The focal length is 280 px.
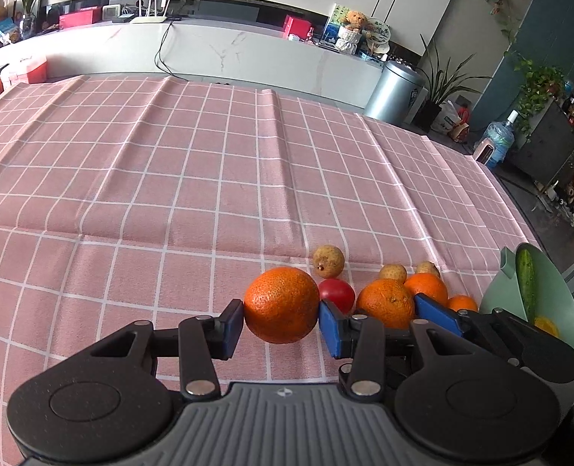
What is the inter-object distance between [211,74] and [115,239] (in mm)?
1526

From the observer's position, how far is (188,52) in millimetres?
1243

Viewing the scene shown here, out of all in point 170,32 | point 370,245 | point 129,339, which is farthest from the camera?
point 170,32

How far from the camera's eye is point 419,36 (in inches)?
57.42

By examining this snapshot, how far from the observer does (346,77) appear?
1493mm

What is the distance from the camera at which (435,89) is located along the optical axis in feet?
5.403

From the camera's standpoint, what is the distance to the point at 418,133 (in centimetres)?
174.0

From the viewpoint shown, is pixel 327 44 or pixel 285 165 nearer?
pixel 285 165

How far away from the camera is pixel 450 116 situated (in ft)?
5.944

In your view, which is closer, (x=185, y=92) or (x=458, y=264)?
(x=458, y=264)

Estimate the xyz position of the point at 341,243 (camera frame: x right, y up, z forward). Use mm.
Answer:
(51, -10, 258)

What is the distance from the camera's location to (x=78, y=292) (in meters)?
0.158

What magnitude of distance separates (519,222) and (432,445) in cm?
65.6

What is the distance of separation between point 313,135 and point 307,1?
1.578m

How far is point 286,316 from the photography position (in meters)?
0.136

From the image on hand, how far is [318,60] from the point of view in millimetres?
1401

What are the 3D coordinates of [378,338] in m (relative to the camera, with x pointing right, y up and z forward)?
(0.030, -0.034, 0.085)

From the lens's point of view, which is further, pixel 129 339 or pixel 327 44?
pixel 327 44

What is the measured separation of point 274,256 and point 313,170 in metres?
0.139

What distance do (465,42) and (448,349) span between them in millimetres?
2440

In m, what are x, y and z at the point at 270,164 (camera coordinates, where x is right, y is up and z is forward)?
(-0.018, 0.076, 0.307)

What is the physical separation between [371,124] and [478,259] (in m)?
0.303

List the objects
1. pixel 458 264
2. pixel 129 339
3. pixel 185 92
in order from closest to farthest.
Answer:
pixel 129 339
pixel 458 264
pixel 185 92
